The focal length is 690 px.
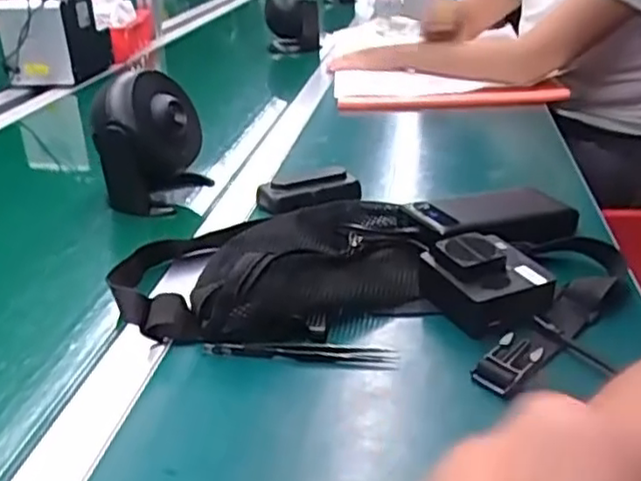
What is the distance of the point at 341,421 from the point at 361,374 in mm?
45

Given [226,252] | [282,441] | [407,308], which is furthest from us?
[226,252]

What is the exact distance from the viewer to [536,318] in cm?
47.6

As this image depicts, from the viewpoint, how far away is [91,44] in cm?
125.3

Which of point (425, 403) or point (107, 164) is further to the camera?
point (107, 164)

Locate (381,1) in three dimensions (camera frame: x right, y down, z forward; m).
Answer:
(0.149, -0.581, 1.666)

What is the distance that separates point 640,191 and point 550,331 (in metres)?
0.850

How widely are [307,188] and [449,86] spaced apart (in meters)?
0.505

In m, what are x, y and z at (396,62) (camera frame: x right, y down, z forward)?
(0.133, -0.311, 1.197)

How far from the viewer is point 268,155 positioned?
1.349 metres

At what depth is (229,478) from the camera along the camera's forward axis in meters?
0.372

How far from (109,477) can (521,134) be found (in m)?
0.798

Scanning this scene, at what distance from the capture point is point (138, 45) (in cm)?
152.5

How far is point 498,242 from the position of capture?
52.9 cm

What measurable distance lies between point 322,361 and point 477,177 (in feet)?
1.256

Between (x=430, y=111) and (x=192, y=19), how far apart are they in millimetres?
1487

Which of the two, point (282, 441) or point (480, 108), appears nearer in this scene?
point (282, 441)

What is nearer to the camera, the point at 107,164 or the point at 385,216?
the point at 385,216

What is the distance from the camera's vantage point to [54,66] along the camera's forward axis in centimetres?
121.1

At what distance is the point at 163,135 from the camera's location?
687 millimetres

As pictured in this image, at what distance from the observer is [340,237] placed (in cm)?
58.4

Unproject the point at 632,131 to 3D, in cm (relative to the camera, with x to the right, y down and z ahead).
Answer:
(56.6, -19.7, 124.0)

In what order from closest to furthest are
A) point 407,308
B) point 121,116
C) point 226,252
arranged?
point 407,308 → point 226,252 → point 121,116
